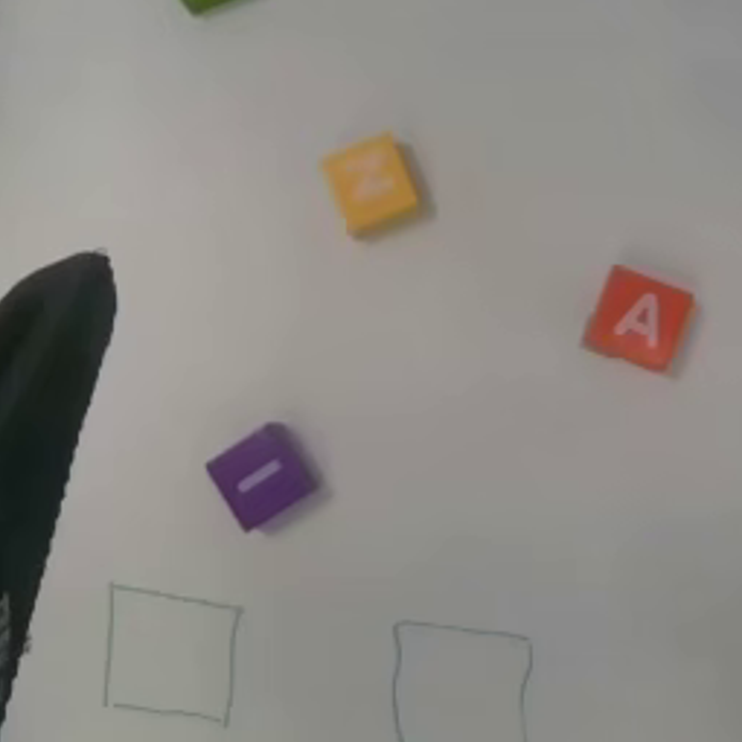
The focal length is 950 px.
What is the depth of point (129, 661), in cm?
35.9
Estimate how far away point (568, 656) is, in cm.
34.1
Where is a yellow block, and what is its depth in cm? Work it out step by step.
Pixel: (371, 178)
Endpoints: (357, 147), (387, 223)
Size in pixels = sqrt((387 - 357)^2 + (223 - 147)^2) = 82 px
Real size: about 3.1 cm
Distance from the camera = focal length * real size / size in pixels = 950 * 3.1 / 82 = 35.9 cm
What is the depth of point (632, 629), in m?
0.34
